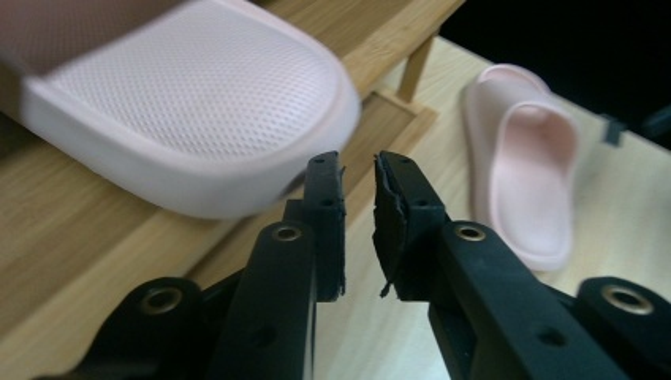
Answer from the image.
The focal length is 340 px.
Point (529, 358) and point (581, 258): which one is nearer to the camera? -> Point (529, 358)
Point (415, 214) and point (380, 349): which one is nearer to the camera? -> Point (415, 214)
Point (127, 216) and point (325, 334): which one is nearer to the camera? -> Point (127, 216)
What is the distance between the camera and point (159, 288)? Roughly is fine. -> 6 centimeters
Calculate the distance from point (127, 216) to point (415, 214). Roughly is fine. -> 10 centimeters
